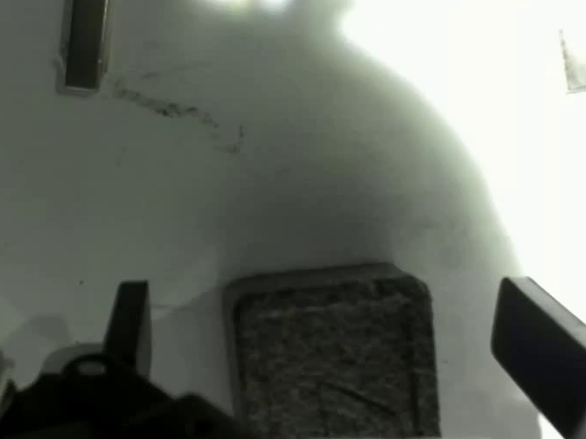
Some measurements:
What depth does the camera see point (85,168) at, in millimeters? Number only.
177

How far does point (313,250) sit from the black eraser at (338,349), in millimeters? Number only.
30

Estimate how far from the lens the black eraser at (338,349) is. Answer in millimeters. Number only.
170

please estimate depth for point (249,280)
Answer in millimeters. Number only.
180

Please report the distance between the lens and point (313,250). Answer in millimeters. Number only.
185

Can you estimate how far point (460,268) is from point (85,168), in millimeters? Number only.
112

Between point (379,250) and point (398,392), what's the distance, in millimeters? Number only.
40

